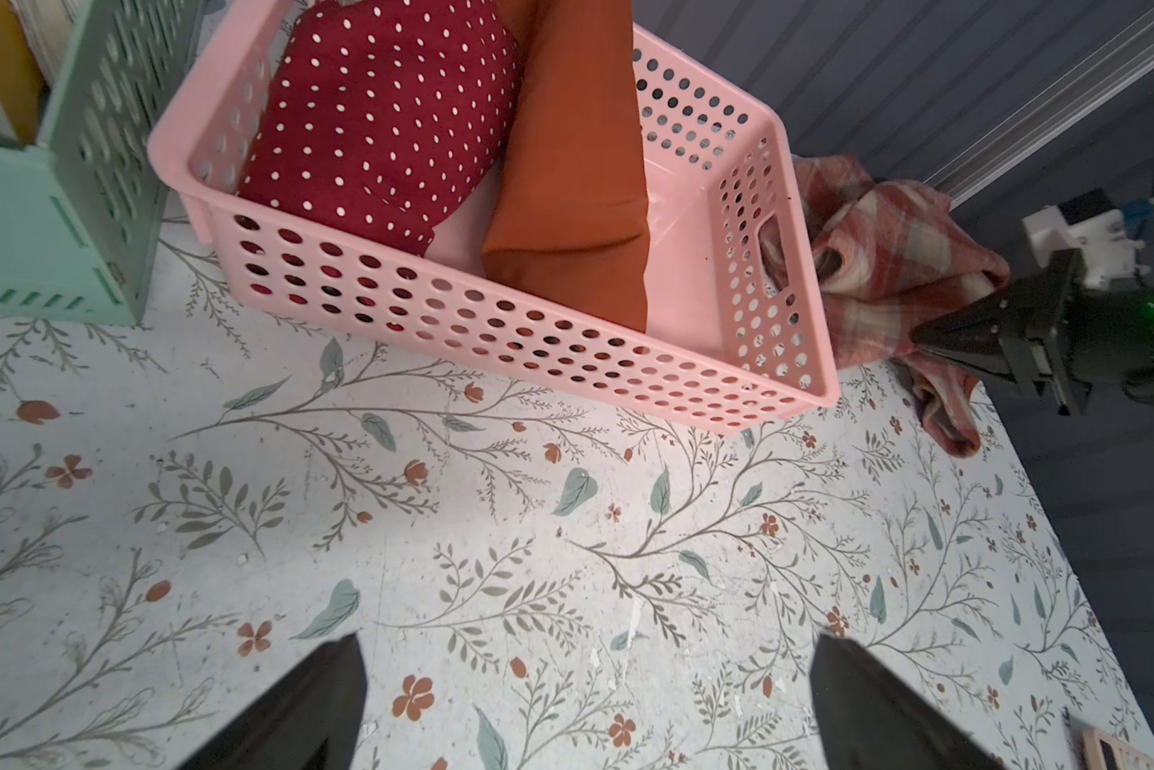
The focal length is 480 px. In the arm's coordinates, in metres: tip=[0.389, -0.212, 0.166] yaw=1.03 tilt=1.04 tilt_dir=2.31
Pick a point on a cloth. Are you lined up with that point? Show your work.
Cloth: pixel (565, 247)
Where the gripper would land if lowered vertically: (433, 669)
Gap right in the image ≈ 0.034 m
Gap up in the image ≈ 0.199 m
Image right, in the arm's axes = (cos(yaw), sin(yaw)) = (cos(1.03), sin(1.03)) = (0.515, 0.857)
Image up, in the arm's axes = (-sin(yaw), cos(yaw)) = (-0.857, 0.515)
Move = gap right * image right + gap up * image up = 0.034 * (0.515, 0.857) + 0.199 * (-0.857, 0.515) = (-0.153, 0.132) m
New position = tip + move = (0.389, -0.212) + (-0.153, 0.132) = (0.236, -0.080) m
Length of the move = sqrt((-0.153)^2 + 0.132^2) = 0.202 m
Lined up (within 0.02 m)? 0.202 >= 0.02, so no
